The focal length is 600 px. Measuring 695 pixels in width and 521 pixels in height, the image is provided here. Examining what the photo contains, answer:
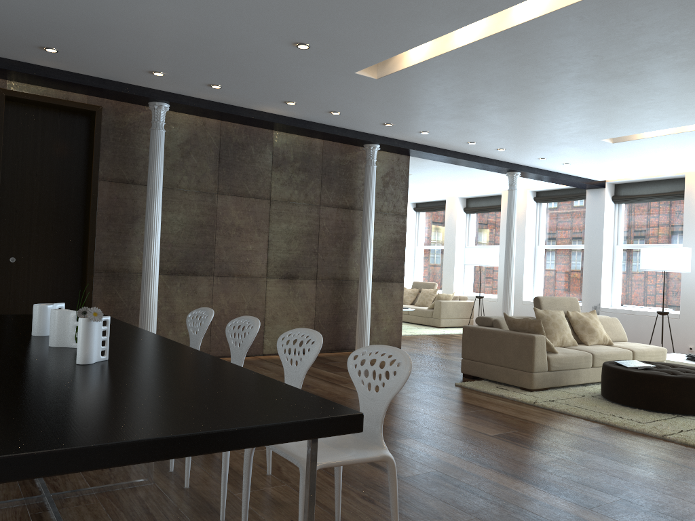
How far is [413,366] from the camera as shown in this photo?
24.3 feet

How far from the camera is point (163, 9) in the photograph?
173 inches

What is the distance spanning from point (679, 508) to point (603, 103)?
4.33 m

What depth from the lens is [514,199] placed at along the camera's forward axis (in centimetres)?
994

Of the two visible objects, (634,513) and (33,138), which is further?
(33,138)

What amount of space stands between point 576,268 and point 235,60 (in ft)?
28.9

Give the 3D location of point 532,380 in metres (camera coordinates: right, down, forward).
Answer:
(1.85, 1.20, 6.02)

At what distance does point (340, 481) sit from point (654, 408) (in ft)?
12.4

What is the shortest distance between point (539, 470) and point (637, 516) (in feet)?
2.32

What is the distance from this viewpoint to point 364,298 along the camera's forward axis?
825 cm

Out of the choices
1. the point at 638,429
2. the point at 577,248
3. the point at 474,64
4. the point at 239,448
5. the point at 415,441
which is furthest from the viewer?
the point at 577,248

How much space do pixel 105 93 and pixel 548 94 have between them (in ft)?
15.0

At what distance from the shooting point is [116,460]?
4.65 ft

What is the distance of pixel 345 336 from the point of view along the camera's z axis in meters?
8.43

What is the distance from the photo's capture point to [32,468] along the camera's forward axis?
132 cm

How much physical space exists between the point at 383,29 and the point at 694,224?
7.62m

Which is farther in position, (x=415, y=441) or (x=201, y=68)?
(x=201, y=68)

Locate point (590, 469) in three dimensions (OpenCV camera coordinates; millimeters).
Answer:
(1494, 1289, 3706)

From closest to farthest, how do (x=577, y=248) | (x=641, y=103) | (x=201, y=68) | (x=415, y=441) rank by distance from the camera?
(x=415, y=441) → (x=201, y=68) → (x=641, y=103) → (x=577, y=248)

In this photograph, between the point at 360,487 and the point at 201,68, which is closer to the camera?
the point at 360,487

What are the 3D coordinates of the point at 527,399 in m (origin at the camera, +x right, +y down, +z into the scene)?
(1.68, 1.30, 5.63)

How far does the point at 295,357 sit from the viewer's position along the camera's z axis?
3155 millimetres

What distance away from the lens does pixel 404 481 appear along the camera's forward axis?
11.0 feet
